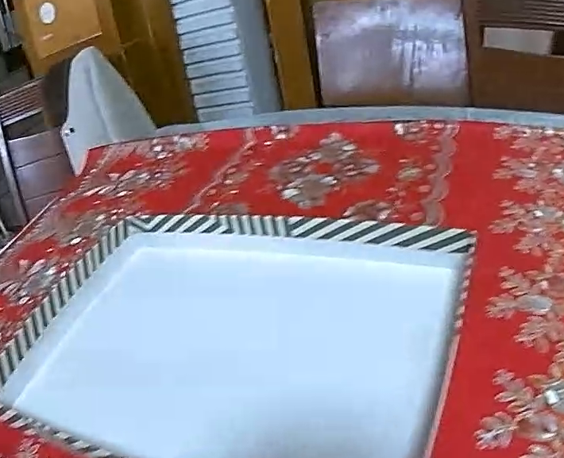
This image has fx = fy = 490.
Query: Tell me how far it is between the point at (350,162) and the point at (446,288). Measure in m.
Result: ~0.251 m
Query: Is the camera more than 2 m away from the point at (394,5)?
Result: No.
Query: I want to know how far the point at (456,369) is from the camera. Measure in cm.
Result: Approximately 27.5 cm.
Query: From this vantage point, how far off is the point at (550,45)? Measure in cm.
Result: Roughly 102.9 cm from the viewpoint.
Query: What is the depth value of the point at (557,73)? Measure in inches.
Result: Around 32.8 in.
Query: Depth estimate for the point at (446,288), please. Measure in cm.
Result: Approximately 33.3 cm.
